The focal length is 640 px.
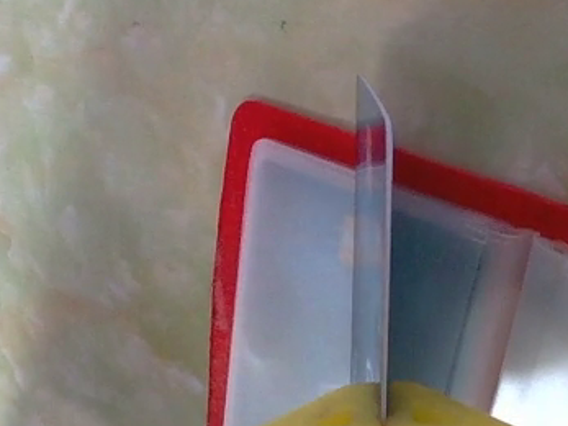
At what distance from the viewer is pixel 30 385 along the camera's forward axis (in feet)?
0.864

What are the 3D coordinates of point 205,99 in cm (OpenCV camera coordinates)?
(-1.9, -2.8, 15.9)

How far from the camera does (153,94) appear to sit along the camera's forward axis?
17.2 centimetres

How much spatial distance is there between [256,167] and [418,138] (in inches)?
1.68

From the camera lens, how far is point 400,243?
11.9 cm

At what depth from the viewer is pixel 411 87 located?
0.120 metres

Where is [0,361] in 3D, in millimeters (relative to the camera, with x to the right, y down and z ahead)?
(-112, 59, 276)

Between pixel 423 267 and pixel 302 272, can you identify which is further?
pixel 302 272

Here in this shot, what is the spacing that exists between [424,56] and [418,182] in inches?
0.95

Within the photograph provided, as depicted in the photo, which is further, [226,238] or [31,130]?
[31,130]

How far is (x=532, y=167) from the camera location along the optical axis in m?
0.108

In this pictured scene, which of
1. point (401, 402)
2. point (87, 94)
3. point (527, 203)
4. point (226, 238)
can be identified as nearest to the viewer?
point (401, 402)

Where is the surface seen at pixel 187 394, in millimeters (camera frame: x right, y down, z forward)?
(-27, 52, 194)

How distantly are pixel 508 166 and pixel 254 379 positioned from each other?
3.47 inches

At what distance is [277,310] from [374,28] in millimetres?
69

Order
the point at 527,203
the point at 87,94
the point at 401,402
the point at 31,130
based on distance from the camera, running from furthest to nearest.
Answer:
1. the point at 31,130
2. the point at 87,94
3. the point at 527,203
4. the point at 401,402

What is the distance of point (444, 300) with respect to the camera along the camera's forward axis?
0.114m

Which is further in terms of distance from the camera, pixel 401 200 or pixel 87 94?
pixel 87 94

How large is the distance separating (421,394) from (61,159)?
0.158 meters

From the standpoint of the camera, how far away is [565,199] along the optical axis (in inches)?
4.14

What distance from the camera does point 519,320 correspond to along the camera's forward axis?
0.356ft

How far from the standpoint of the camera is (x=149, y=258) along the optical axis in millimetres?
191

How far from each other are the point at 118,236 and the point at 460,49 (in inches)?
4.88
